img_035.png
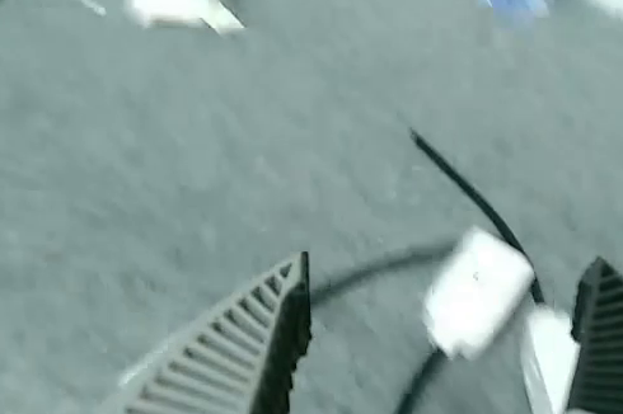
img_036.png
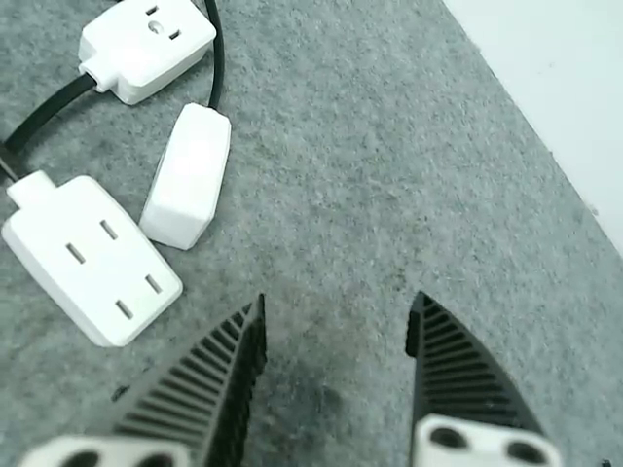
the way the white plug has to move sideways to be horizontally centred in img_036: right.
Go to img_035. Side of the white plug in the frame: right.
